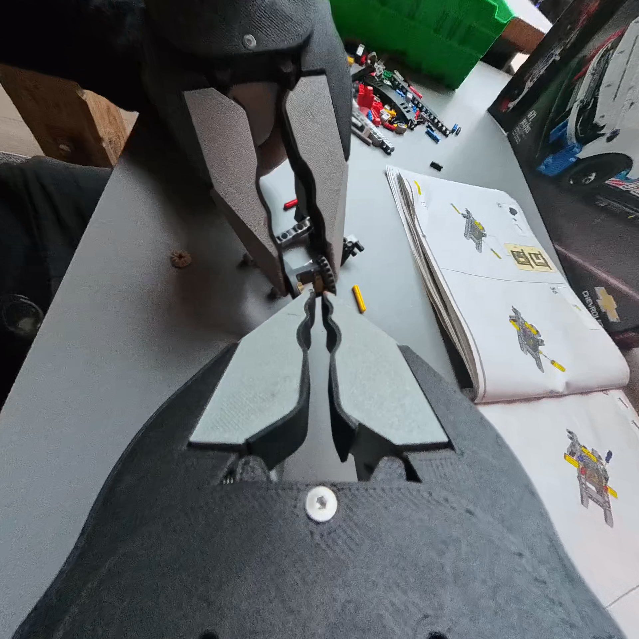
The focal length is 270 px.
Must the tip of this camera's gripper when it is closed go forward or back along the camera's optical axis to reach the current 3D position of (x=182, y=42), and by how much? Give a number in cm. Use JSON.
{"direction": "back", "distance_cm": 4.0}

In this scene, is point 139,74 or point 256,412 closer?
point 256,412

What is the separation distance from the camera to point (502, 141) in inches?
17.43

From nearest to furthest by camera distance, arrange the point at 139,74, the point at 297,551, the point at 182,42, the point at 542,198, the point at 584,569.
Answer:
1. the point at 297,551
2. the point at 182,42
3. the point at 584,569
4. the point at 139,74
5. the point at 542,198

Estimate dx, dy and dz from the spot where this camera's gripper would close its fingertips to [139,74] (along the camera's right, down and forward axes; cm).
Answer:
(-13.1, -16.5, 4.4)

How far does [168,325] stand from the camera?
0.542 ft

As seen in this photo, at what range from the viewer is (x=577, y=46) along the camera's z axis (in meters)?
0.365

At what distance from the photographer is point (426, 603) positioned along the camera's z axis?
39mm

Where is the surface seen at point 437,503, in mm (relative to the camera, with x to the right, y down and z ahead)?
(22, 34, 50)

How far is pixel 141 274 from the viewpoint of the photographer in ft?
0.570

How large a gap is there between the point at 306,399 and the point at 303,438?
0.011m

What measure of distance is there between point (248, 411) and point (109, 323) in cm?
13.5

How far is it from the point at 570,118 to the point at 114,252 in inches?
21.88

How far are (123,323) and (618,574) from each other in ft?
1.175

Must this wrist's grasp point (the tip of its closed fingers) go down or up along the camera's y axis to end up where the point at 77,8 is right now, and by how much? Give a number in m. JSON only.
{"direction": "up", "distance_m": 0.192}

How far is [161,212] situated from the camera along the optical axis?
0.646 feet

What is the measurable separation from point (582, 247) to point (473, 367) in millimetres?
259

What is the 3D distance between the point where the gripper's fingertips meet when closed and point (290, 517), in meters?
0.116

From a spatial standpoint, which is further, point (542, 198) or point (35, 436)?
point (542, 198)

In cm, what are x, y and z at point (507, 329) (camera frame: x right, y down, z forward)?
(16.8, 0.9, 24.0)

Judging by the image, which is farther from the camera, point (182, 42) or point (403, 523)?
point (182, 42)

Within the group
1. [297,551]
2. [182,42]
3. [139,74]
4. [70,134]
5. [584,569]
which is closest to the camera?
[297,551]

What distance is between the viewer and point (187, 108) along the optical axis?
0.120 meters

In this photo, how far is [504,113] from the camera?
458 mm

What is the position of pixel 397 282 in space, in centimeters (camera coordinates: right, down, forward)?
(6.9, -3.3, 23.9)

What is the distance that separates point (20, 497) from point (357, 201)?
30.1 cm

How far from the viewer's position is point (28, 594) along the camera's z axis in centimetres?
10.6
